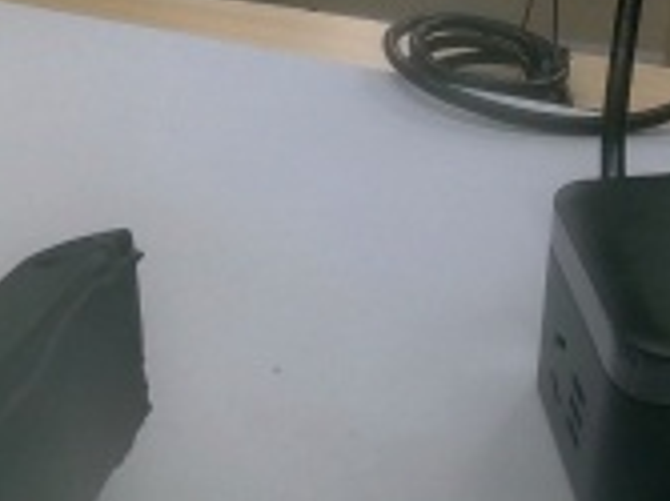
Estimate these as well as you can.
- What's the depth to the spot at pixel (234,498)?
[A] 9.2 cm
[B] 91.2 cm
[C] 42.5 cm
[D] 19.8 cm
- D
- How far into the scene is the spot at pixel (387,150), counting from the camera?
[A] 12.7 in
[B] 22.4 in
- A
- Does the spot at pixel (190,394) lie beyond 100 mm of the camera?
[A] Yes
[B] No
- A
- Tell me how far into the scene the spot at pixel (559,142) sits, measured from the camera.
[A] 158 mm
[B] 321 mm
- B
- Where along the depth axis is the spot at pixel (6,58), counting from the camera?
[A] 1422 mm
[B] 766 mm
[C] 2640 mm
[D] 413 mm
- D
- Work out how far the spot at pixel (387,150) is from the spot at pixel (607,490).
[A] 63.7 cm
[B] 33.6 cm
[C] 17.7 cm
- C
